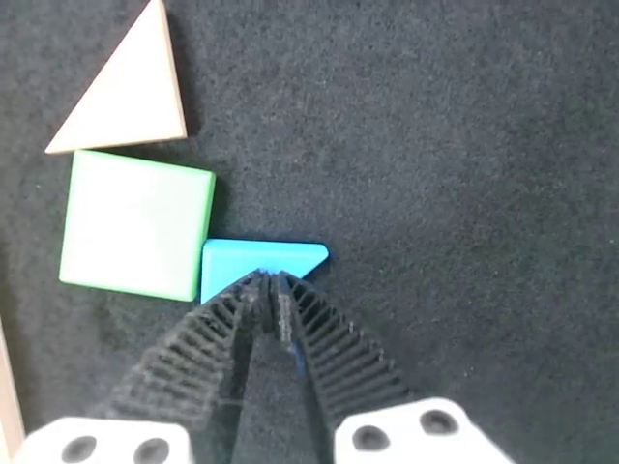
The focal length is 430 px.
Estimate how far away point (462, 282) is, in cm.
13.5
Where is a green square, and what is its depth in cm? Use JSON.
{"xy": [134, 222], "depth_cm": 11.8}
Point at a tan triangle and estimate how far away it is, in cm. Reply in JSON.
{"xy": [125, 92], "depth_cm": 11.7}
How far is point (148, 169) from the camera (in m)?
0.116
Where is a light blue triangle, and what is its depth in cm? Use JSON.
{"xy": [260, 262], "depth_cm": 12.4}
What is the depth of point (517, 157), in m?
0.131
